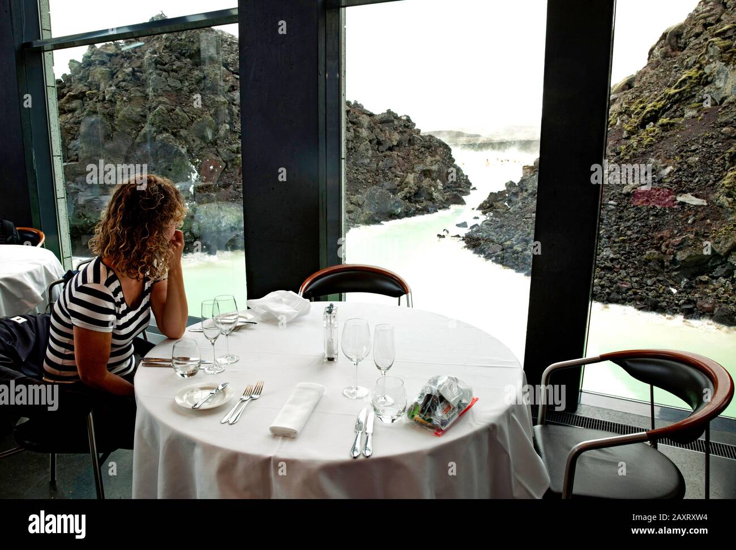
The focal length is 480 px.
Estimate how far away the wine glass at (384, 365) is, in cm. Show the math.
Edges: (384, 324), (383, 404)
Physical size across the line of sight ~ 22.9 cm
Apparent size = sqrt((384 - 383)**2 + (404 - 324)**2) = 80 px
Distance from the camera = focal length * physical size / apparent size = 480 * 22.9 / 80 = 137.4 cm
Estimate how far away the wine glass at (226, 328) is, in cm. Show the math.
Edges: (226, 295), (229, 364)
Physical size across the line of sight ~ 24.8 cm
Apparent size = sqrt((229 - 226)**2 + (364 - 295)**2) = 69 px
Distance from the camera = focal length * physical size / apparent size = 480 * 24.8 / 69 = 172.5 cm
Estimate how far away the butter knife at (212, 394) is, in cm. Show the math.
Edges: (191, 409), (227, 382)
Physical size across the line of sight ~ 12.7 cm
Apparent size = sqrt((227 - 191)**2 + (409 - 382)**2) = 45 px
Distance from the camera = focal length * physical size / apparent size = 480 * 12.7 / 45 = 135.5 cm
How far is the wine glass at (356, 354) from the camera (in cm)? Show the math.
Edges: (355, 318), (355, 399)
Physical size across the line of sight ~ 24.0 cm
Apparent size = 399 - 318 = 81 px
Distance from the camera = focal length * physical size / apparent size = 480 * 24.0 / 81 = 142.2 cm
